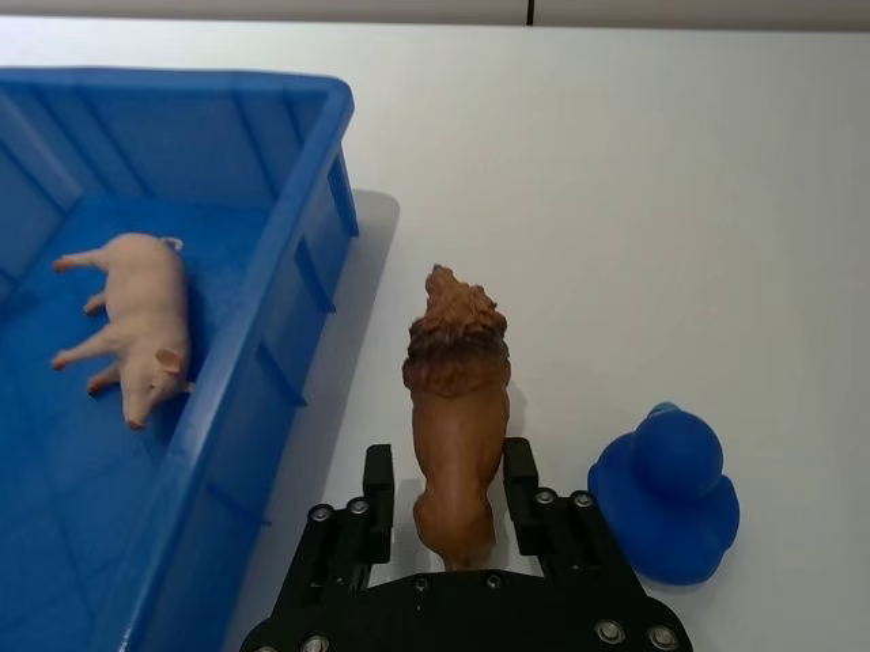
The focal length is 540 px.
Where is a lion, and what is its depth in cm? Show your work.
Location: (458, 409)
Edges: (412, 417), (509, 417)
Size in pixels = 509 − 412 = 97 px
Physical size ≈ 3.1 cm
Depth = focal length × physical size / size in pixels = 540 × 3.1 / 97 = 17.3 cm
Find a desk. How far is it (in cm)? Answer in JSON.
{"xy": [680, 204], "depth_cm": 27.0}
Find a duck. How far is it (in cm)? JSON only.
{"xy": [666, 491], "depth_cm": 16.0}
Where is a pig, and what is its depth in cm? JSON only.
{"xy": [137, 319], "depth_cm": 20.6}
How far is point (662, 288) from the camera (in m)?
0.242
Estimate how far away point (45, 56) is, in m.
0.382
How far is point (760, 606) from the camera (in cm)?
17.1
